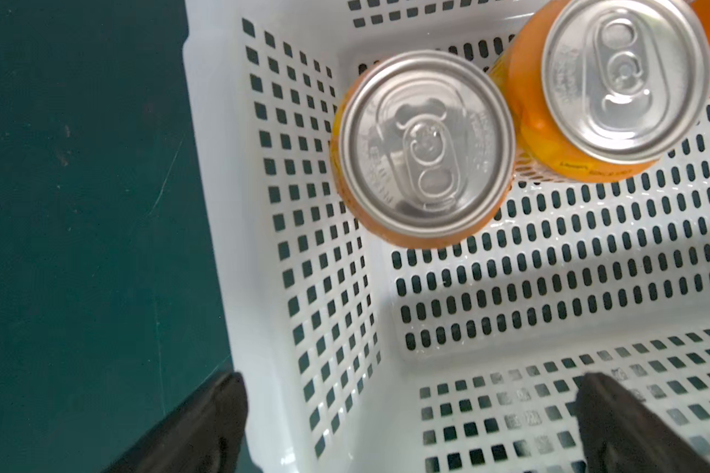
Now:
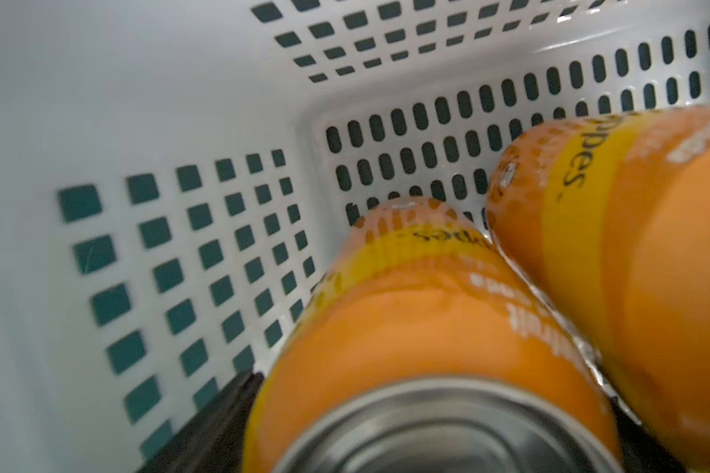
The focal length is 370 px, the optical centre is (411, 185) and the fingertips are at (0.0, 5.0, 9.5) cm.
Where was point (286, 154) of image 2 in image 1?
[332, 73]
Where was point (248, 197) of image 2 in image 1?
[313, 82]
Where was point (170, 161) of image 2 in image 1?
[281, 35]
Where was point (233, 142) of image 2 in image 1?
[308, 45]
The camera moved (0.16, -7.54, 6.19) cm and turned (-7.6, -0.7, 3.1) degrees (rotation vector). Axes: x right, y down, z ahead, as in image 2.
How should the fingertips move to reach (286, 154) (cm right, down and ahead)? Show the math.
Match in image 1: (332, 73)
Lens distortion: small
With the camera's turn undone = (332, 73) rotated by (7.6, 0.7, -3.1) degrees = (325, 22)
Parallax in y = 22 - 154 = -132 px
Pixels from centre = 22 - 185 = -163 px
Depth = (focal length * move down - pixels from centre * move ahead) / parallax = (370 * (-7.54) - (-163) * 6.19) / (-132) = (-2789.8 - (-1008.97)) / (-132) = -1780.83 / (-132) = 13.5 cm
Right of the camera = (x - centre x) * depth / focal length = (286 - 411) * 13.5 / 370 = -4.6 cm
Down from the camera = (y - centre y) * depth / focal length = (154 - 185) * 13.5 / 370 = -1.1 cm
Offset = (right, down, depth) - fingertips = (-4.6, -1.1, 13.5) - (0.0, 5.0, 9.5) = (-4.6, -6.1, 4.0) cm
Between the fingers? no
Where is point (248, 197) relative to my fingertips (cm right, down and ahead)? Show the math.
Match in image 1: (313, 82)
Lens distortion: small
With the camera's turn undone = (313, 82) rotated by (7.6, 0.7, -3.1) degrees = (306, 33)
Parallax in y = 33 - 197 = -164 px
Pixels from centre = 33 - 185 = -152 px
Depth = (focal length * move down - pixels from centre * move ahead) / parallax = (370 * (-7.54) - (-152) * 6.19) / (-164) = (-2789.8 - (-940.88)) / (-164) = -1848.92 / (-164) = 11.3 cm
Right of the camera = (x - centre x) * depth / focal length = (248 - 411) * 11.3 / 370 = -5.0 cm
Down from the camera = (y - centre y) * depth / focal length = (197 - 185) * 11.3 / 370 = 0.4 cm
Offset = (right, down, depth) - fingertips = (-5.0, 0.4, 11.3) - (0.0, 5.0, 9.5) = (-5.0, -4.6, 1.8) cm
Between the fingers? no
